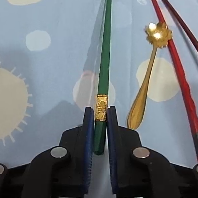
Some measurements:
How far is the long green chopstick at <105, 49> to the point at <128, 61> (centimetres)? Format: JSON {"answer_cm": 2.5}
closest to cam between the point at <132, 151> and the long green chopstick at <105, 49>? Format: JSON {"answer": "point at <132, 151>"}
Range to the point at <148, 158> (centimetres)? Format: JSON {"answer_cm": 7.7}
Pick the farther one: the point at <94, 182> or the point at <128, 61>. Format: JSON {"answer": "point at <128, 61>"}
